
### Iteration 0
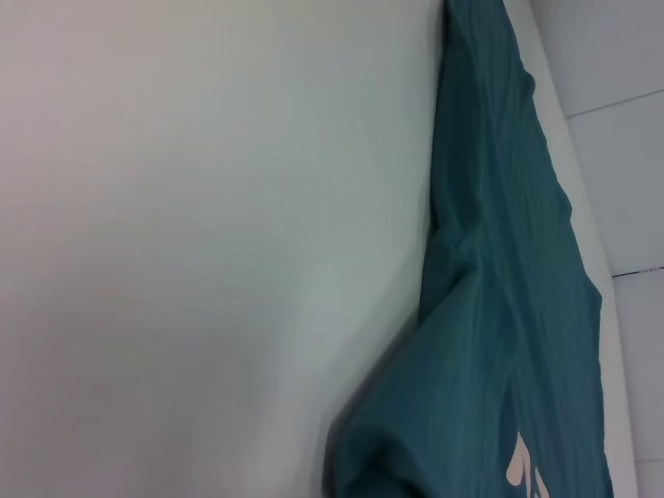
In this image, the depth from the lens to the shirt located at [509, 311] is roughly 36 centimeters.
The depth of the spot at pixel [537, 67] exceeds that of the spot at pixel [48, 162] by 74 centimeters.

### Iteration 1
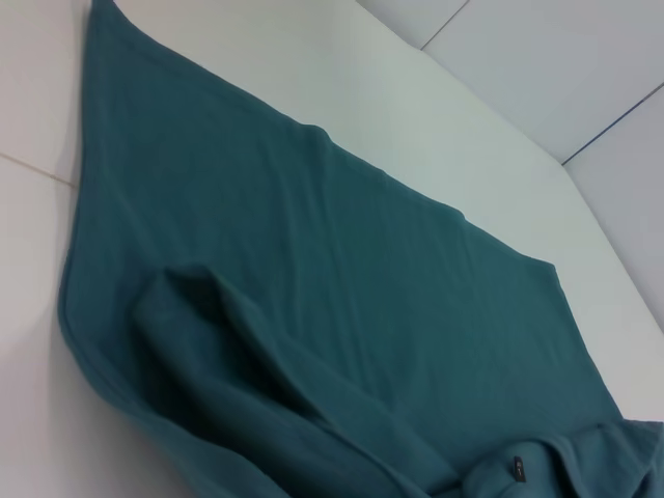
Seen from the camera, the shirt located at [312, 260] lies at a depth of 39 centimeters.

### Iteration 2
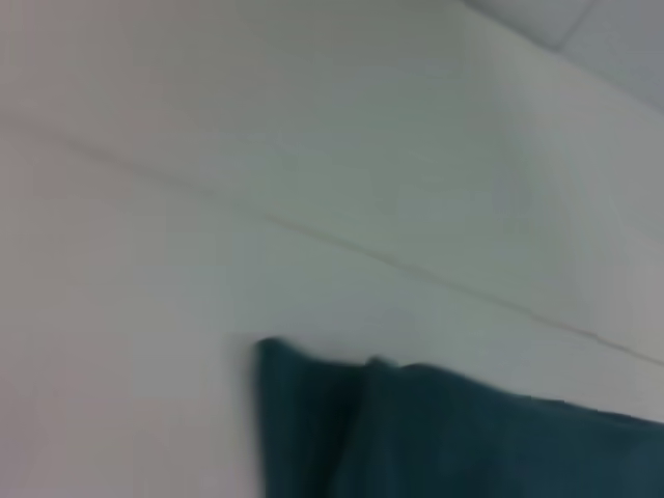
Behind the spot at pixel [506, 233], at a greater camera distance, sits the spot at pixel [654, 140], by 44 centimeters.
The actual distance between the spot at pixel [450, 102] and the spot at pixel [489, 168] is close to 10 centimeters.
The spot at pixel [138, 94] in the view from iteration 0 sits 15 centimeters from the camera.

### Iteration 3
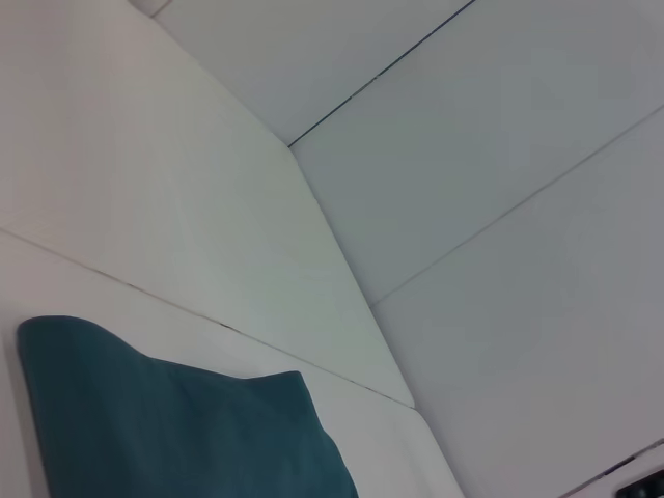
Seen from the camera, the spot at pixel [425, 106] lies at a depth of 111 centimeters.
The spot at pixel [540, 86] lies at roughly 101 centimeters from the camera.
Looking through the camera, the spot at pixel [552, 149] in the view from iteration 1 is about 111 centimeters away.
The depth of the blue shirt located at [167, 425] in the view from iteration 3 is 40 centimeters.
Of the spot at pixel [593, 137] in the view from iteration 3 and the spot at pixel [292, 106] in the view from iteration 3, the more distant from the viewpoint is the spot at pixel [292, 106] in the view from iteration 3.
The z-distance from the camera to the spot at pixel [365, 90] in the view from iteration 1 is 66 centimeters.
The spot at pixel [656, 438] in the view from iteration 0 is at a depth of 101 centimeters.
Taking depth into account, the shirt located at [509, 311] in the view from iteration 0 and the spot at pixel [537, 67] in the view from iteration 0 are 60 centimeters apart.
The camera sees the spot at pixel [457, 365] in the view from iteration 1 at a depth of 44 centimeters.
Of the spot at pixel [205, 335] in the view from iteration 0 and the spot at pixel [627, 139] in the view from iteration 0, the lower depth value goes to the spot at pixel [205, 335] in the view from iteration 0.
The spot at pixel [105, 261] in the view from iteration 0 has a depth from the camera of 13 centimeters.
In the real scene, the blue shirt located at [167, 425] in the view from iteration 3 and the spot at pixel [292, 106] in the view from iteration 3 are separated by 85 centimeters, point to point.
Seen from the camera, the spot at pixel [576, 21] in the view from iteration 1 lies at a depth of 93 centimeters.
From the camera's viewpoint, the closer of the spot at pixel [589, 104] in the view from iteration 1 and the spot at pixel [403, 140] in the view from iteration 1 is the spot at pixel [403, 140] in the view from iteration 1.
